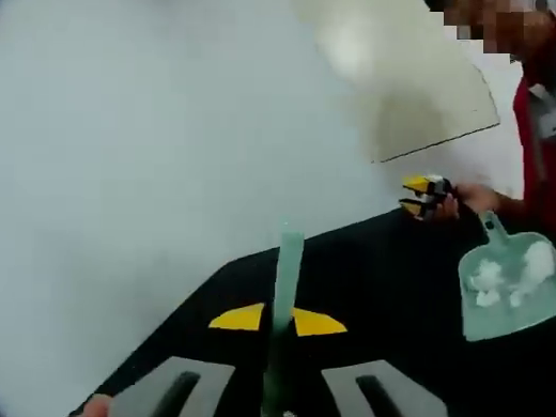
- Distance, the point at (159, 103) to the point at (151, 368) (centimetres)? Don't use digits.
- Sixty-five centimetres.
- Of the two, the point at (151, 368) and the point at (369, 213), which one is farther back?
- The point at (369, 213).
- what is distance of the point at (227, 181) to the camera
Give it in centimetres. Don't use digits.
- Sixty-nine centimetres.
